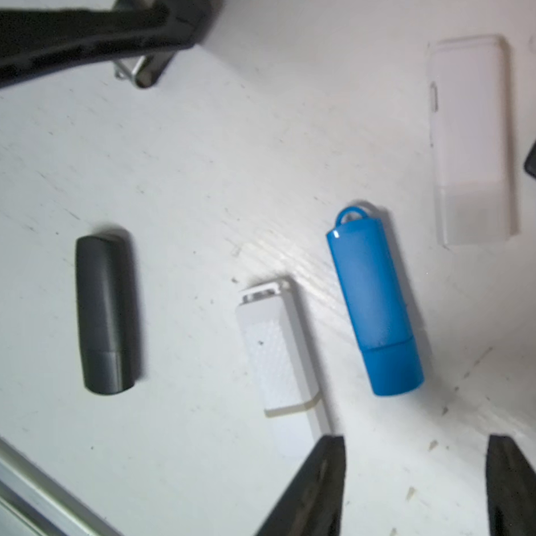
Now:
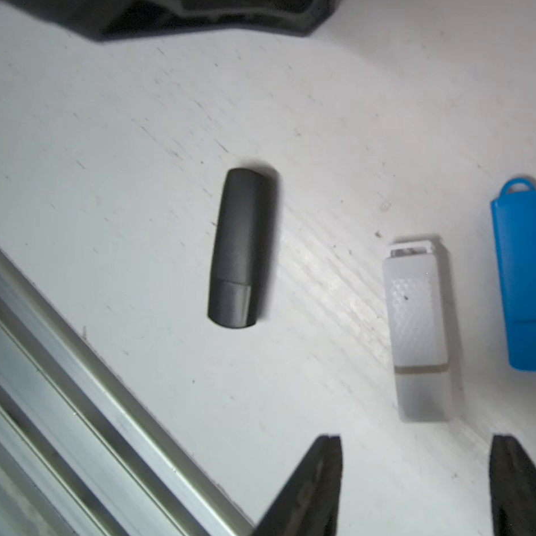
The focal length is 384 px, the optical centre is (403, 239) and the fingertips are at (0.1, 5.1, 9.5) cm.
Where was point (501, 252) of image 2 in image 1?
[344, 284]
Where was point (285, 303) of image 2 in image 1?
[161, 359]
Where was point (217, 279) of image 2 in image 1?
[87, 349]
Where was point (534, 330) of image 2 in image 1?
[387, 355]
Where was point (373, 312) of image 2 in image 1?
[243, 357]
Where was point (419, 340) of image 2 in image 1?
[280, 382]
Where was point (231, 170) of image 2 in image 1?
[80, 239]
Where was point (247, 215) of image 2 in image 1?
[103, 282]
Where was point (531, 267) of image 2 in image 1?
[373, 295]
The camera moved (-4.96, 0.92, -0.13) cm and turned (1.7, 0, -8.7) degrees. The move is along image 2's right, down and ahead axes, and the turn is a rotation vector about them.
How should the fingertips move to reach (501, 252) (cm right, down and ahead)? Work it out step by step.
Same point in image 1: (344, 284)
Lens distortion: small
Without the rotation = (344, 284) rotated by (-1.7, 0, 8.7) degrees = (337, 286)
Parallax in x = 337 - 501 = -164 px
Pixels from centre = 337 - 403 = -66 px
Depth = (focal length × move right - pixels from centre × move ahead) / parallax = (384 × (-4.96) - (-66) × (-0.13)) / (-164) = (-1904.64 - 8.58) / (-164) = -1913.22 / (-164) = 11.7 cm
Right of the camera = (x - centre x) × depth / focal length = (501 - 403) × 11.7 / 384 = 3.0 cm
Down from the camera = (y - centre y) × depth / focal length = (252 - 239) × 11.7 / 384 = 0.4 cm
From the fingertips = (right, down, depth) - fingertips = (3.0, 0.4, 11.7) - (0.1, 5.1, 9.5) = (2.9, -4.7, 2.2) cm
Is that point where the fingertips would close? no
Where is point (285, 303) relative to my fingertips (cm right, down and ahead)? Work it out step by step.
Same point in image 1: (161, 359)
Lens distortion: small
Without the rotation = (161, 359) rotated by (-1.7, 0, 8.7) degrees = (143, 333)
Parallax in x = 143 - 285 = -142 px
Pixels from centre = 143 - 403 = -260 px
Depth = (focal length × move right - pixels from centre × move ahead) / parallax = (384 × (-4.96) - (-260) × (-0.13)) / (-142) = (-1904.64 - 33.8) / (-142) = -1938.44 / (-142) = 13.7 cm
Right of the camera ≈ -4.2 cm
Down from the camera ≈ 2.1 cm
From the fingertips = (right, down, depth) - fingertips = (-4.2, 2.1, 13.7) - (0.1, 5.1, 9.5) = (-4.3, -3.0, 4.2) cm
Is that point where the fingertips would close? no
